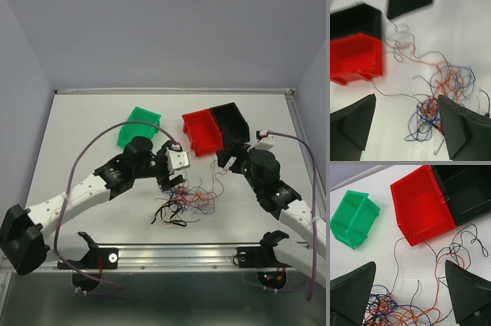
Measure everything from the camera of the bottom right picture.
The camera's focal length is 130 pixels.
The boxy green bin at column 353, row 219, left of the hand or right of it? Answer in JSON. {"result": "left"}
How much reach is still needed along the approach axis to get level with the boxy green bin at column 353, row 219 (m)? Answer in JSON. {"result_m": 0.243}
